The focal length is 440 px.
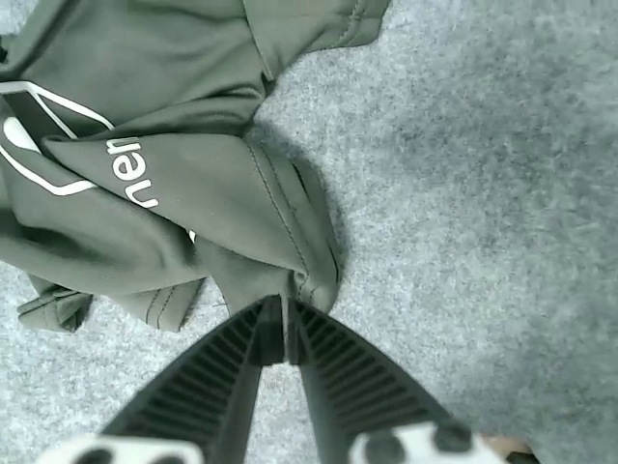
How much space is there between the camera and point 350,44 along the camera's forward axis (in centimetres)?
17.3

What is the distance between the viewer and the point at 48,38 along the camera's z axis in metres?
0.17

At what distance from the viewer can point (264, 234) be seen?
161 millimetres

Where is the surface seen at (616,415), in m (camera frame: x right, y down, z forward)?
(0.144, 0.085, 0.199)

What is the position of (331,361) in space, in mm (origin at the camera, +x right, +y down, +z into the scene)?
(7, 31, 104)

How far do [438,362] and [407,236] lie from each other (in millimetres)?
60

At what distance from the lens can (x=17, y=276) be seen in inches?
8.10

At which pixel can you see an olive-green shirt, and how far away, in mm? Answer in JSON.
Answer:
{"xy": [146, 185], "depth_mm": 162}

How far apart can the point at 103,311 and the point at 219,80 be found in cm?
11.6

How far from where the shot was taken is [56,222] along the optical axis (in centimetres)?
17.7

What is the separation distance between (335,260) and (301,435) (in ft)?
0.29

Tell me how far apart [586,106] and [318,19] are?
11.2cm

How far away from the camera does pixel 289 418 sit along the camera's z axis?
20.1 centimetres

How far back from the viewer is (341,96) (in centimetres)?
18.0

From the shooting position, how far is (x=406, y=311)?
0.639ft
